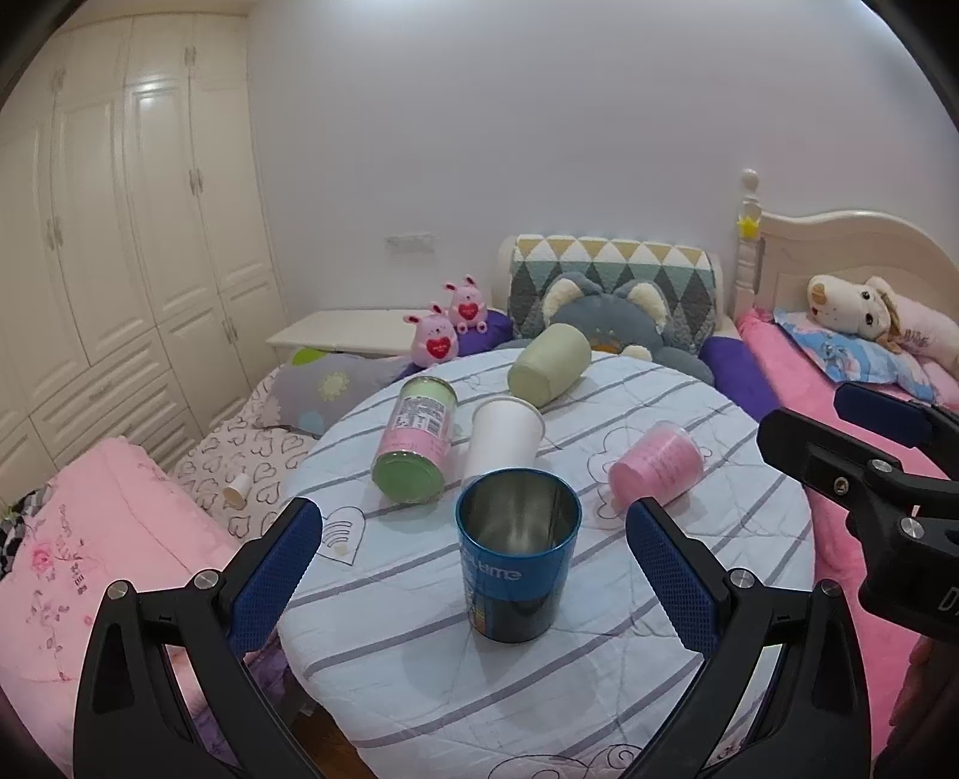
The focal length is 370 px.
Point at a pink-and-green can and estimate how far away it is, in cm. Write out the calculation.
Position in the image: (417, 441)
Endpoints: (382, 434), (451, 445)
Size in pixels = sqrt((451 - 382)^2 + (445 - 434)^2) = 70 px
True size: about 6.4 cm
Depth = focal length * true size / size in pixels = 370 * 6.4 / 70 = 33.8 cm
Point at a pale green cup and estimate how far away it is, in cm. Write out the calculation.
Position in the image: (549, 366)
Endpoints: (527, 346), (570, 386)
Size in pixels = sqrt((570 - 527)^2 + (386 - 346)^2) = 59 px
True size: about 7.4 cm
Depth = focal length * true size / size in pixels = 370 * 7.4 / 59 = 46.4 cm
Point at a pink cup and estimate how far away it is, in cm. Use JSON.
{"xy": [657, 471], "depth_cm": 26.5}
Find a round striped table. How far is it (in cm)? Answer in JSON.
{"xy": [600, 690], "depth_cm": 16.5}
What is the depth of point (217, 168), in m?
1.28
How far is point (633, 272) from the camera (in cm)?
100.2
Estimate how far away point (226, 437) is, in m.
1.19
